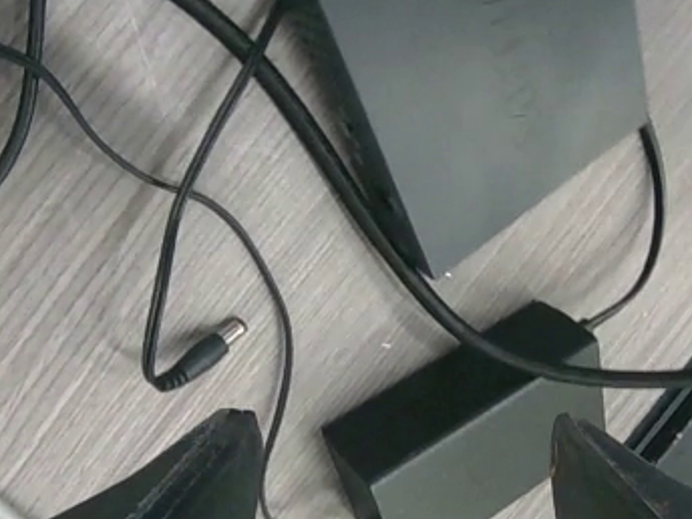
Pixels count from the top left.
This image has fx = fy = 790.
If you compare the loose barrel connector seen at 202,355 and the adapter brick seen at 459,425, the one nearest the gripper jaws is the loose barrel connector.
